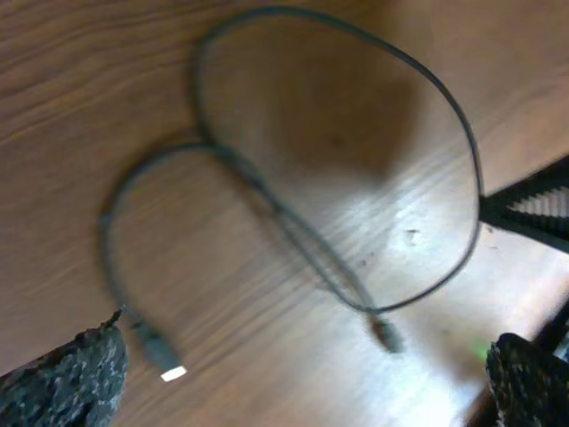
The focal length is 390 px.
### Left or right of the claw is the small plug at (158, 351)?
A. right
B. left
B.

### Quick check: fingertips to the small plug at (158, 351), along the approach axis, how far?
A. 18 cm
B. 9 cm
B.

